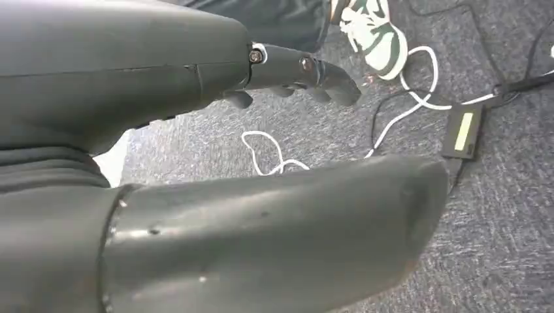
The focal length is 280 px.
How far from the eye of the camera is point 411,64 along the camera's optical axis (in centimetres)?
60.3

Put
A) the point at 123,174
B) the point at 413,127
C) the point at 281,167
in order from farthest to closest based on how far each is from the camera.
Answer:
the point at 123,174, the point at 281,167, the point at 413,127

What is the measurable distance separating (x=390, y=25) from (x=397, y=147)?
26.9 cm

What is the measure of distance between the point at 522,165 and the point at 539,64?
0.178 meters

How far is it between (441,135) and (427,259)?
0.229 meters

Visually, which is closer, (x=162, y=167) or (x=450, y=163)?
(x=450, y=163)

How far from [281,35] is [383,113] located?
0.966ft

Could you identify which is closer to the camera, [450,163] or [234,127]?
[450,163]

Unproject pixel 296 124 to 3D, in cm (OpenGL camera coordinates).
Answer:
(4.1, 9.3, -78.0)

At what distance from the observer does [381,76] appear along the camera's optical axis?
0.618 m

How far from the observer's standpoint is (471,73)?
1.712ft

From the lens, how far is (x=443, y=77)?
0.552 metres

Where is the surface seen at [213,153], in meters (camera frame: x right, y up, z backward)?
(-0.236, 0.016, -0.981)

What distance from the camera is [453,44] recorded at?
0.558 meters

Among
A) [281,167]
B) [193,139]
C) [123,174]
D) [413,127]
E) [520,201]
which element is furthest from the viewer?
[123,174]

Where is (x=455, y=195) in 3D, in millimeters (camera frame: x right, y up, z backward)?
(302, -65, -483)

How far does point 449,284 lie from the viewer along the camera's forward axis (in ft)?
1.487

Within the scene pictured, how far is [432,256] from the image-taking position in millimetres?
481

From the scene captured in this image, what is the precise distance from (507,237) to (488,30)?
1.257 feet

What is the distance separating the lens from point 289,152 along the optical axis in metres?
0.769

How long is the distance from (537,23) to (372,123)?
1.061 ft

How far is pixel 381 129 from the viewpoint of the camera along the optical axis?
61.5cm
